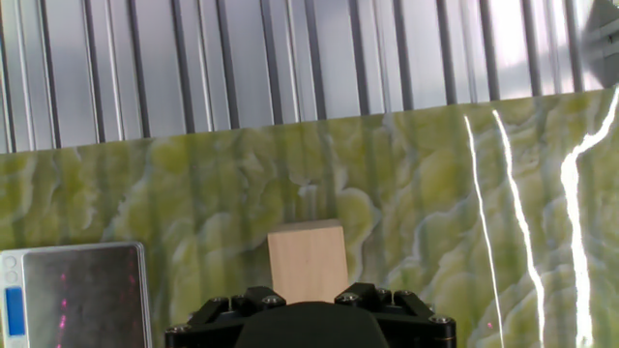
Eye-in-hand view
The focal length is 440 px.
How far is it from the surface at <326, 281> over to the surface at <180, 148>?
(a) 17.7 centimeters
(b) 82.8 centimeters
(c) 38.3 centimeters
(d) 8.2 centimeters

a

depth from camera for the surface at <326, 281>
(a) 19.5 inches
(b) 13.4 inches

b

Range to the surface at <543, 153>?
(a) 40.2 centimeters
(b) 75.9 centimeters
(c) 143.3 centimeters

a

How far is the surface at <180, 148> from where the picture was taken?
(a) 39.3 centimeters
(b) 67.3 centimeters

a

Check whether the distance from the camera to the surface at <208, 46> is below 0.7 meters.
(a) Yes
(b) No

a

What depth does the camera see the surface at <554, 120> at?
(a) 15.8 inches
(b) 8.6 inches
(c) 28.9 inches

a

